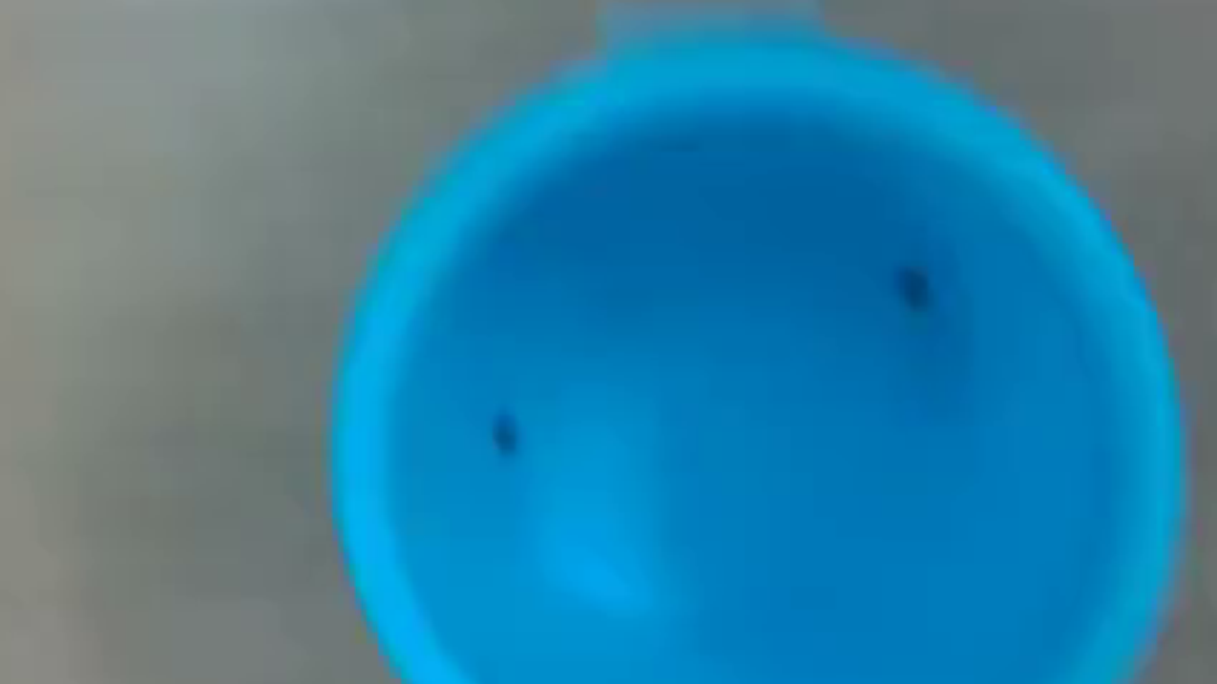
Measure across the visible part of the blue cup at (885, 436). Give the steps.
Physical span: about 10.0 cm
Edge pixels: (337, 405), (1181, 453)
Span in the image = sqrt((1181 - 337)^2 + (453 - 405)^2) = 845 px
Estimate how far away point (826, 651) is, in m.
0.26
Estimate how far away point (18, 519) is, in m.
0.30
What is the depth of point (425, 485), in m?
0.24
